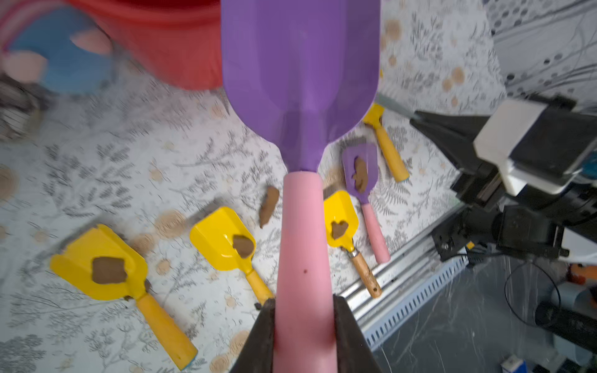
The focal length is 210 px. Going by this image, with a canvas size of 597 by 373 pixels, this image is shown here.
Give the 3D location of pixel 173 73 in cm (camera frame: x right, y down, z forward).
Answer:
(-14.3, -11.9, 23.3)

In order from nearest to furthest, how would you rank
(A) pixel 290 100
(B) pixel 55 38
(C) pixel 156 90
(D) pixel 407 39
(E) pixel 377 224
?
(A) pixel 290 100, (B) pixel 55 38, (C) pixel 156 90, (E) pixel 377 224, (D) pixel 407 39

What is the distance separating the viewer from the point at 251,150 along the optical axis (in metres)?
0.33

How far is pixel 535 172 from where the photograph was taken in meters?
0.12

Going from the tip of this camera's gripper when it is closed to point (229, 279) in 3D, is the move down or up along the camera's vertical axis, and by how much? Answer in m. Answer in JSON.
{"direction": "down", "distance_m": 0.082}

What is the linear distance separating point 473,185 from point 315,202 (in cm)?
20.8

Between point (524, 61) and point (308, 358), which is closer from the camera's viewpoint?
point (308, 358)

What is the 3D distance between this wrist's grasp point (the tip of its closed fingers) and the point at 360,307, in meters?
0.36

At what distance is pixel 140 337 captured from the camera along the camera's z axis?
286 millimetres

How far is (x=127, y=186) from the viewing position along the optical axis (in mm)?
277

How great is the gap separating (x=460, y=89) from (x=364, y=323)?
0.51 m

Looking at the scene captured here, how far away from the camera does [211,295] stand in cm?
31.4

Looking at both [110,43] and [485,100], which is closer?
[110,43]

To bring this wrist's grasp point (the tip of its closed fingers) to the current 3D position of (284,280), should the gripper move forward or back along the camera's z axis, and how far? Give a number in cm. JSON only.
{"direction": "back", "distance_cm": 1.7}

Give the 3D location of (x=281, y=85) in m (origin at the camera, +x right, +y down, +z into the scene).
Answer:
(-0.010, -0.047, 0.103)

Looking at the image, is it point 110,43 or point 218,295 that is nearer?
point 110,43

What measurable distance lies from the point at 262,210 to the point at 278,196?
0.03 m

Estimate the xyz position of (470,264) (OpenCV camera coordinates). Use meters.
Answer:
(0.392, 0.167, 0.487)

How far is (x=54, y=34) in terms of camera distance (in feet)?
0.64

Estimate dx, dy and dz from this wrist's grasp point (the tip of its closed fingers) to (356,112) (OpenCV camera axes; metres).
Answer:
(0.025, -0.083, 0.004)

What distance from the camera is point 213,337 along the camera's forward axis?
31.6cm

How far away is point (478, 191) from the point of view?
202 mm

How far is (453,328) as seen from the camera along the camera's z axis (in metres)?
0.47

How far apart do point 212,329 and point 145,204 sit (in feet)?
0.65

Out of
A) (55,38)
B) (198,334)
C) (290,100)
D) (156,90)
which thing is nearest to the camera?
(290,100)

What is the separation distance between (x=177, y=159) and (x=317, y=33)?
0.878 ft

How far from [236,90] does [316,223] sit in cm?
6.7
